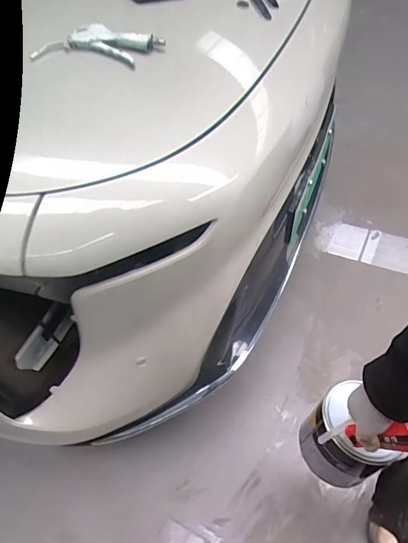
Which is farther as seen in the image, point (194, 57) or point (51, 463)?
point (194, 57)

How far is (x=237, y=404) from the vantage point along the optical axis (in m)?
1.284

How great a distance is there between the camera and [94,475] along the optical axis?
116.2 cm

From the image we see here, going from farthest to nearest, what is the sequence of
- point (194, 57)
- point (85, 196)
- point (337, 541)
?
1. point (194, 57)
2. point (337, 541)
3. point (85, 196)

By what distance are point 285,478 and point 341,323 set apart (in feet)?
1.751

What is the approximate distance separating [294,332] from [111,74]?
3.377 feet

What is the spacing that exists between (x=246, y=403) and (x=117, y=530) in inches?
20.66

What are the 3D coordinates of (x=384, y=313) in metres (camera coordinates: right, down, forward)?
(0.634, 0.148, 1.365)

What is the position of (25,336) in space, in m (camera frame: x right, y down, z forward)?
(-0.444, 0.162, 0.967)

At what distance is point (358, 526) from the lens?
1.049 metres

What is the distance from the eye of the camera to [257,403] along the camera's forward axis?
1.282 m

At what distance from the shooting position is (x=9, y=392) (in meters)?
0.939

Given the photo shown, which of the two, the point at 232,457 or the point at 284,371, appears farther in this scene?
the point at 284,371

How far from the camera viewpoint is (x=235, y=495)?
3.758 ft

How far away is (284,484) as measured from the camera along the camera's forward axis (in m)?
1.141

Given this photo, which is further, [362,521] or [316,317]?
[316,317]

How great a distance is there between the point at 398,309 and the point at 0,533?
1.425 metres

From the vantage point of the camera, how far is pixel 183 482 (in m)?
1.171

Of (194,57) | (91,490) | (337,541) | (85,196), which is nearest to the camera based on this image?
(85,196)

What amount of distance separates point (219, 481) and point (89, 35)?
118.1 centimetres

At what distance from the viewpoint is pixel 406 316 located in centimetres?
135.8

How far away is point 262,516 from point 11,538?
71.5cm

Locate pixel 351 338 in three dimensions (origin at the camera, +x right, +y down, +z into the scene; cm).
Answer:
(50.2, 22.9, 131.6)
